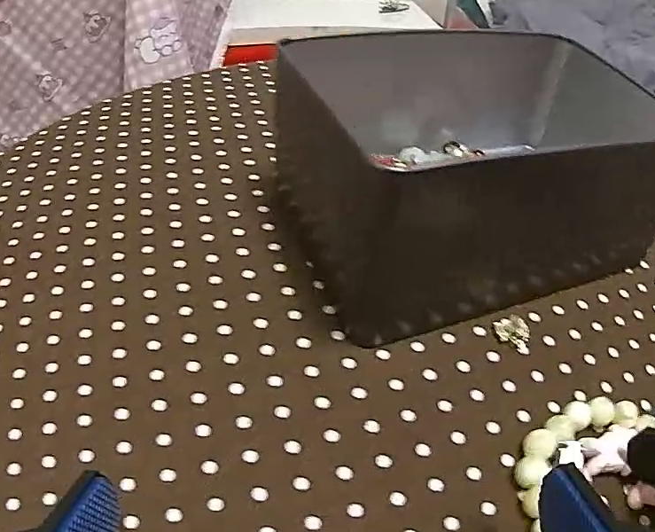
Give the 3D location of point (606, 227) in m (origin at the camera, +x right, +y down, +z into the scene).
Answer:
(0.096, -0.015, 0.173)

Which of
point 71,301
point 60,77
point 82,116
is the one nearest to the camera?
point 71,301

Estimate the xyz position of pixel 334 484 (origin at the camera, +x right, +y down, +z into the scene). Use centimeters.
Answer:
(0.2, 5.8, 13.8)

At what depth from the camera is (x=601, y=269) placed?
0.636 ft

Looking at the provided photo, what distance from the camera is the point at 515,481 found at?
14.0cm

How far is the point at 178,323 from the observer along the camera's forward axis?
6.92 inches

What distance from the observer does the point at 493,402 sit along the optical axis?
159 millimetres

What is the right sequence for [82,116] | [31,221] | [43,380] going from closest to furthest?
[43,380] < [31,221] < [82,116]

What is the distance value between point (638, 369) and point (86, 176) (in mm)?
244

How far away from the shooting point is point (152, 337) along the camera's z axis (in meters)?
0.171

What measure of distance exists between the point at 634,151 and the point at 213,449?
0.155 metres

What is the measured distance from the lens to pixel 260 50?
4.180 feet

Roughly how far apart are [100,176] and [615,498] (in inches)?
9.48

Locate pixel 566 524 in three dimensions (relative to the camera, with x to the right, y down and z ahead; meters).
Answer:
(0.048, 0.050, 0.092)

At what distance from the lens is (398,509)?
13.3 cm

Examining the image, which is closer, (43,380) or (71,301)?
(43,380)

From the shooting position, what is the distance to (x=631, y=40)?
1078 millimetres

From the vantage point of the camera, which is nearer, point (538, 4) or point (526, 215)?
point (526, 215)

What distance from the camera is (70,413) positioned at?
0.483 feet

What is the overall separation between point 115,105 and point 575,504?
29.3cm

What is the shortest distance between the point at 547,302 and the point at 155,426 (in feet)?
0.465

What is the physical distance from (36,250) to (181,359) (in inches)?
3.40

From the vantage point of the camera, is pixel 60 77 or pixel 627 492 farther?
pixel 60 77
